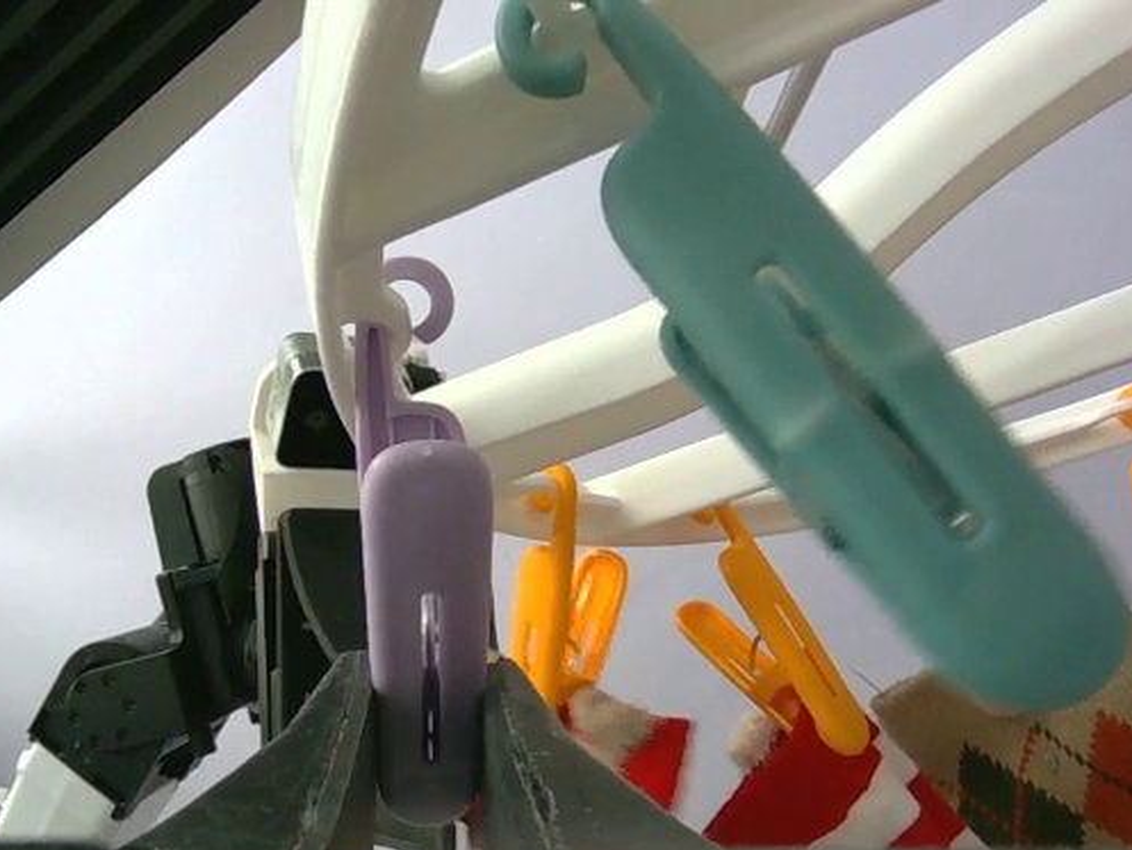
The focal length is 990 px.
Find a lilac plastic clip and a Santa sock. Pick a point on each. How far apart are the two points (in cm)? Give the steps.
Lilac plastic clip: at (424, 472), depth ≈ 11.9 cm
Santa sock: at (821, 798), depth ≈ 25.0 cm
Gap in the image plane ≈ 12.2 cm
Depth gap = 25.0 − 11.9 = 13.1 cm
Total distance = √(gap in the image plane² + depth gap²) = √(12.2² + 13.1²) = 17.9 cm
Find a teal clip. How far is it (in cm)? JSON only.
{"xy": [800, 347], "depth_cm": 9.6}
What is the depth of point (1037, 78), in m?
0.169
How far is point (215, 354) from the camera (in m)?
0.776
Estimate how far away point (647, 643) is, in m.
0.705
